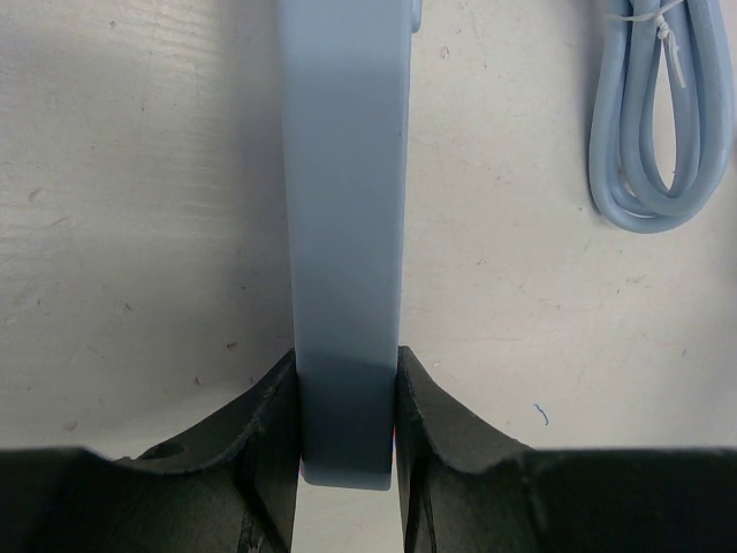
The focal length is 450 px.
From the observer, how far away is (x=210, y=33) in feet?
0.363

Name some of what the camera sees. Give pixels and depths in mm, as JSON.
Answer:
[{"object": "flat light-blue socket bar", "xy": [346, 207], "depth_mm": 100}]

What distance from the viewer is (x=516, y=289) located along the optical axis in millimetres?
198

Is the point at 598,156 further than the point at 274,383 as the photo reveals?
Yes

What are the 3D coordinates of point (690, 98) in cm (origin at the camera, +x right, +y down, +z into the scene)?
(11.8, -6.8, 16.7)

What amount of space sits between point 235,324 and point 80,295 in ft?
0.141

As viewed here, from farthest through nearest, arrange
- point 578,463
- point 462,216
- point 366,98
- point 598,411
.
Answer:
point 598,411
point 462,216
point 366,98
point 578,463

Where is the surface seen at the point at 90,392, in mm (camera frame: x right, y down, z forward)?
(-83, 32, 129)

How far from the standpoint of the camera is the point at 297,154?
0.316 ft

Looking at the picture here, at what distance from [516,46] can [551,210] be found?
0.222 ft

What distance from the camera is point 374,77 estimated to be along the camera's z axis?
0.090m

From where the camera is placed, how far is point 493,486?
44mm

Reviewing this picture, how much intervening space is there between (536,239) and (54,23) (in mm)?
172

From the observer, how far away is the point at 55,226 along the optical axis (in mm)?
110

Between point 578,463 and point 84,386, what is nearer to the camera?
point 578,463

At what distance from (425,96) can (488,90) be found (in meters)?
0.026

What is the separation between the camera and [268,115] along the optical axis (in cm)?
12.4

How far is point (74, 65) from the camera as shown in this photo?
10.1 centimetres
